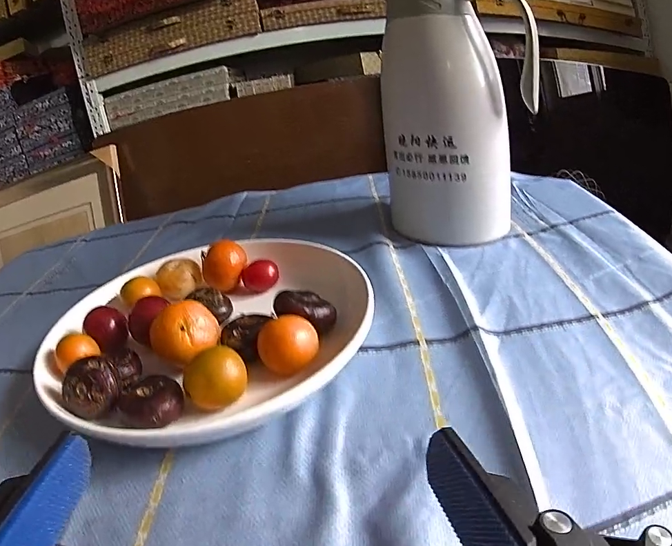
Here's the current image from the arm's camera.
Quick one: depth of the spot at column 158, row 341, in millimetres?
Approximately 256 millimetres
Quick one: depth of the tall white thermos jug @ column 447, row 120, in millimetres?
Approximately 378 millimetres
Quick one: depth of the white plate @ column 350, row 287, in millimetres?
Approximately 320 millimetres
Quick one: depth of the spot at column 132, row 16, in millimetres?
Approximately 924 millimetres
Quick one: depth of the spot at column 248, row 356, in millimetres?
Approximately 268 millimetres
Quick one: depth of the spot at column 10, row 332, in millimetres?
Approximately 365 millimetres
